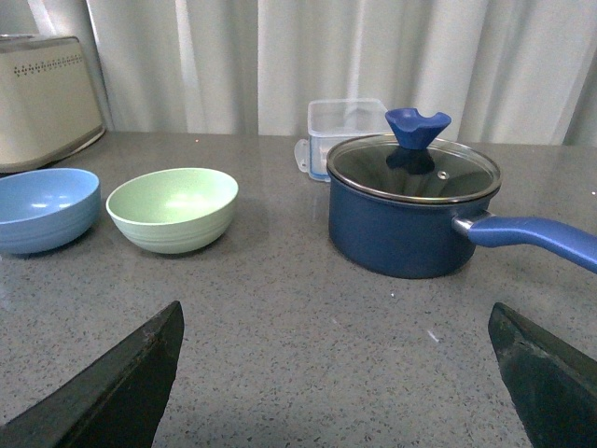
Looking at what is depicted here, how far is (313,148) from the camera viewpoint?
53.3cm

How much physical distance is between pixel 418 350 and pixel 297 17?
0.569 metres

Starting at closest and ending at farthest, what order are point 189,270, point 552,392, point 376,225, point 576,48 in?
1. point 552,392
2. point 376,225
3. point 189,270
4. point 576,48

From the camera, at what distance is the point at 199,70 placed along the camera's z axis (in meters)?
0.672

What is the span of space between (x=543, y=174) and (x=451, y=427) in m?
0.501

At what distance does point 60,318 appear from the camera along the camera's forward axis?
1.003ft

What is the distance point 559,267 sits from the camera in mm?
364

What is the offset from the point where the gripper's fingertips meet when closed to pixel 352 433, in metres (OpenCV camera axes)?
(0.024, 0.101, 0.122)

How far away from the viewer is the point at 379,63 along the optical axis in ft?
2.125

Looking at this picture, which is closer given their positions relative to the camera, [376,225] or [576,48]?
[376,225]

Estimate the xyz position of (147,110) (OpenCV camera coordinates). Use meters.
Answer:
(-0.300, -0.234, 0.733)

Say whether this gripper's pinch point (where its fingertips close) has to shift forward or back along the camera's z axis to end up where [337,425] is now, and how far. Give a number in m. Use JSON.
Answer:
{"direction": "forward", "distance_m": 0.126}

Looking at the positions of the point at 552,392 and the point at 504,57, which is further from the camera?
the point at 504,57

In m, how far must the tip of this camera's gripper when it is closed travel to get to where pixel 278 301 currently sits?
0.227

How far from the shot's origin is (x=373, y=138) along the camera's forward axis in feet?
1.378

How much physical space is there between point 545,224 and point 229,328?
0.800 ft

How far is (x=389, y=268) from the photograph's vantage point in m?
0.345

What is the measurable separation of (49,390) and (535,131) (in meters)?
0.814

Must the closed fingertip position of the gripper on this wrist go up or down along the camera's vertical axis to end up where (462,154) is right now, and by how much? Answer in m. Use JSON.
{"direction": "up", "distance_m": 0.098}

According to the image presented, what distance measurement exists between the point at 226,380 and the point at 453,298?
0.204 m

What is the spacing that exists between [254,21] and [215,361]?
0.588 meters

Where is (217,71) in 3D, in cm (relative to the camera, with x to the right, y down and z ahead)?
(-14.8, -28.6, 67.4)

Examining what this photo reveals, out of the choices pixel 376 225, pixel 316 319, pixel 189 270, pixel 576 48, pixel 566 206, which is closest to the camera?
pixel 316 319

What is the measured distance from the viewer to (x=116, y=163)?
24.13 inches

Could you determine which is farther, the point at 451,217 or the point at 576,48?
the point at 576,48

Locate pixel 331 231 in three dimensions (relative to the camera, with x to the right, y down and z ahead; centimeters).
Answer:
(3.5, 0.4, 39.4)

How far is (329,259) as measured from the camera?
0.375 meters
